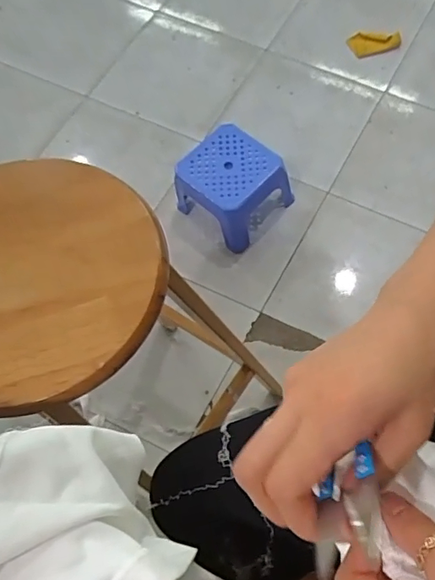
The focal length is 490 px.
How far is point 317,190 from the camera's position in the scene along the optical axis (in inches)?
53.67

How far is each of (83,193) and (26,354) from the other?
0.187m

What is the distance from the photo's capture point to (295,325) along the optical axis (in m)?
1.224

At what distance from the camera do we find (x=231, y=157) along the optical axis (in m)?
1.278

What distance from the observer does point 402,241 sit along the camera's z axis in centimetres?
125.1

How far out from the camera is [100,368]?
1.589 ft

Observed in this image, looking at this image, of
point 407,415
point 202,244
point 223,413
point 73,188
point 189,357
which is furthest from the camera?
point 202,244

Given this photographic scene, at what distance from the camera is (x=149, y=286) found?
20.21 inches

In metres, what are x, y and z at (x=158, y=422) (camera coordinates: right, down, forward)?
(-0.131, 0.310, 1.154)

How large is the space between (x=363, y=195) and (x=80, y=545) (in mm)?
1203

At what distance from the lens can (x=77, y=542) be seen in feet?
1.057

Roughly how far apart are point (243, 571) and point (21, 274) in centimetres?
37.2

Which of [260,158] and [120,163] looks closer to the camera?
[260,158]

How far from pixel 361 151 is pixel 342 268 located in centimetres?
37.4

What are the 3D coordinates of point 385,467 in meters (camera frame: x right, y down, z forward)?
(0.073, 0.077, 0.199)

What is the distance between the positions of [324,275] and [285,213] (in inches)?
8.18

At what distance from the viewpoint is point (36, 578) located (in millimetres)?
308

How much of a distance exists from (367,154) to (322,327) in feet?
1.745

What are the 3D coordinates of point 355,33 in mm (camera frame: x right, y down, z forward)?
(440, -792, 1589)

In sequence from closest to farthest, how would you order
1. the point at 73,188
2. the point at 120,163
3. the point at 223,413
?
1. the point at 73,188
2. the point at 223,413
3. the point at 120,163

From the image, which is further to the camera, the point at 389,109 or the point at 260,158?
the point at 389,109

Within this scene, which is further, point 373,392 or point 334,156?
point 334,156

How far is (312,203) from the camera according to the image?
1.348m
